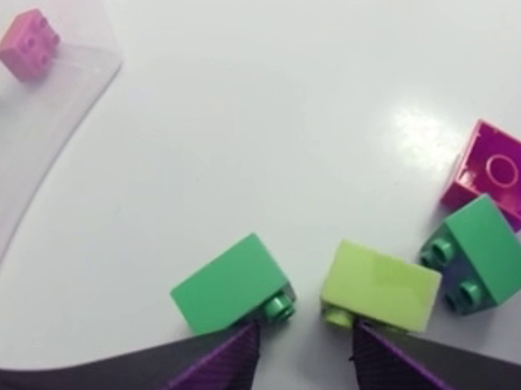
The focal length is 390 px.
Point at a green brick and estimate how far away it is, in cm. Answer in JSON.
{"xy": [238, 290], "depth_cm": 10.8}
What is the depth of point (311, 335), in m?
0.135
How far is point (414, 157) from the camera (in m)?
0.154
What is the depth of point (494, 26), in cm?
17.8
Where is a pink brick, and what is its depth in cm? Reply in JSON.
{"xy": [499, 169], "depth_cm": 13.2}
